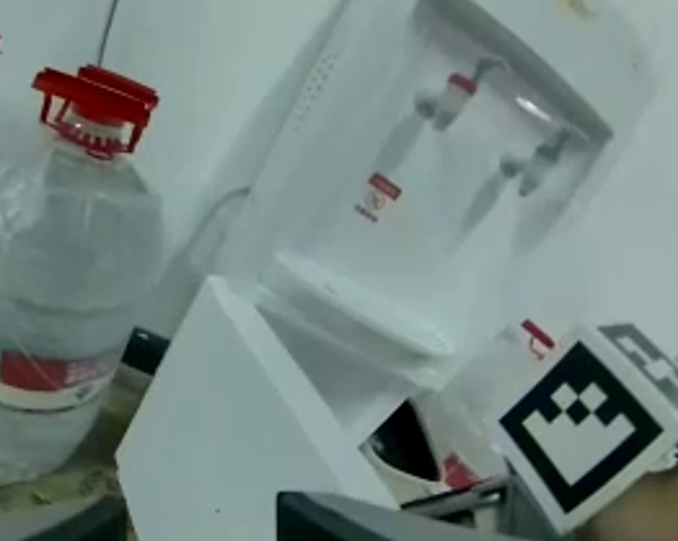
From the camera's viewpoint, the farther of the surface at (x=55, y=293) and the surface at (x=381, y=537) is the surface at (x=55, y=293).
From the camera's viewpoint, the farther of the surface at (x=288, y=128) and the surface at (x=438, y=464) is the surface at (x=438, y=464).
From the camera's viewpoint, the farther of the surface at (x=293, y=288) and the surface at (x=490, y=524) is the surface at (x=293, y=288).
In camera coordinates, the surface at (x=392, y=249) has a depth of 44 centimeters.
The surface at (x=438, y=464) lies at a distance from the surface at (x=490, y=524) of about 61 centimeters.
The surface at (x=288, y=128) lies at a distance from the surface at (x=293, y=288) of about 29 centimeters.
Between the surface at (x=392, y=249) and the surface at (x=381, y=537), the distance is 37 centimeters.
